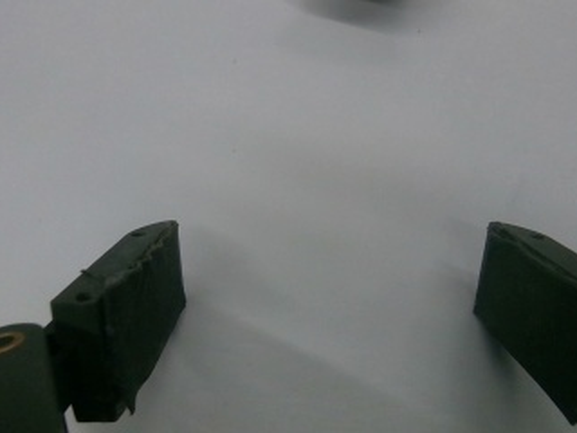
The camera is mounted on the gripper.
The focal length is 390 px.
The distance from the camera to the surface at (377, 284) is 0.11 metres.
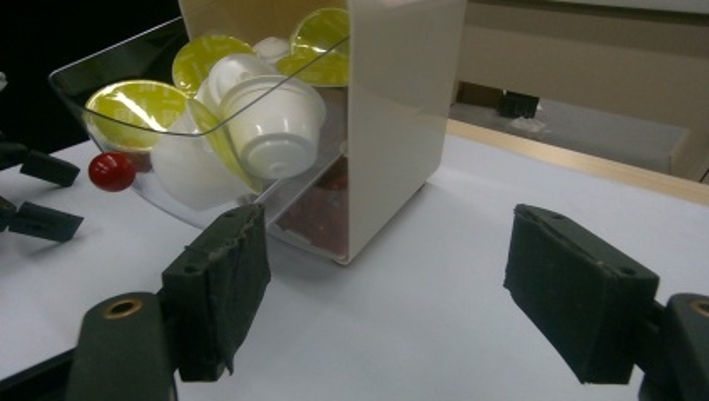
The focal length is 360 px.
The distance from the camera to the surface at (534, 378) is 0.21 metres.
